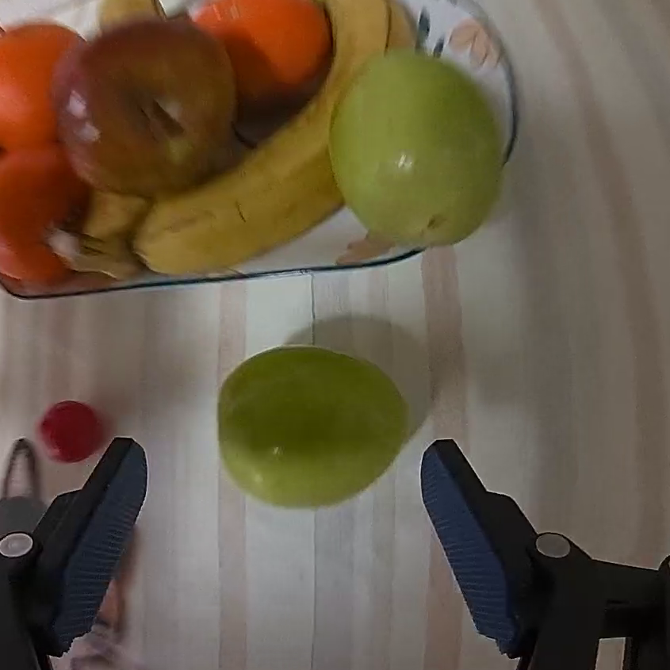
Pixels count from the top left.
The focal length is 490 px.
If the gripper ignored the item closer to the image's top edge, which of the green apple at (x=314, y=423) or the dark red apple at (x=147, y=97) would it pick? The green apple.
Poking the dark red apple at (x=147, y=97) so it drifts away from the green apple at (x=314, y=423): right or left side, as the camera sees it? Right.
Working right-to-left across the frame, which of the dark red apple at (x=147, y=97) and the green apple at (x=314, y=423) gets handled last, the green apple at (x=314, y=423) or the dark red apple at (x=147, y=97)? The dark red apple.
